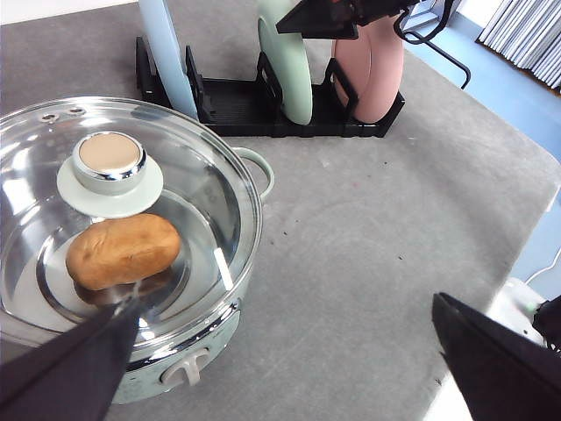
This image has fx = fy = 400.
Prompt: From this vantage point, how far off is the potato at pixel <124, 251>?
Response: approx. 33.7 cm

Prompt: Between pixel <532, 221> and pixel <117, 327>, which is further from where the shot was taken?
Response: pixel <532, 221>

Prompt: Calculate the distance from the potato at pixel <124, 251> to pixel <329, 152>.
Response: approx. 39.5 cm

